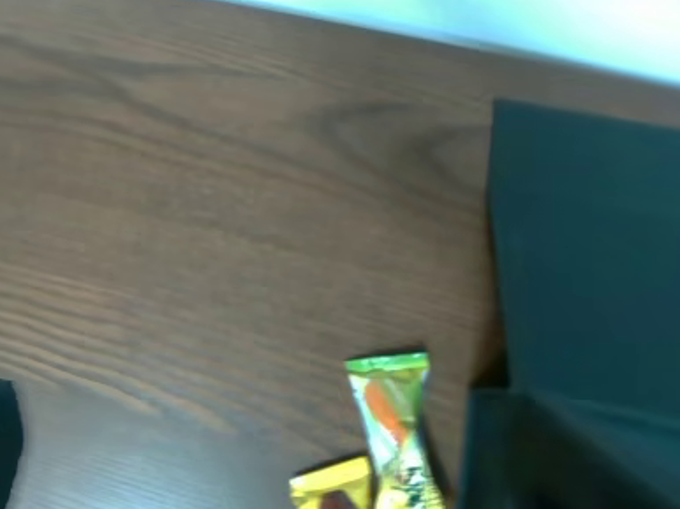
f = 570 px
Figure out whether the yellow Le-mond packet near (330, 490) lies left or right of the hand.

right

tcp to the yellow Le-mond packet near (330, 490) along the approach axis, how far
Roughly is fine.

roughly 19cm

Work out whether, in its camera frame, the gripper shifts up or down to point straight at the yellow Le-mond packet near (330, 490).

down

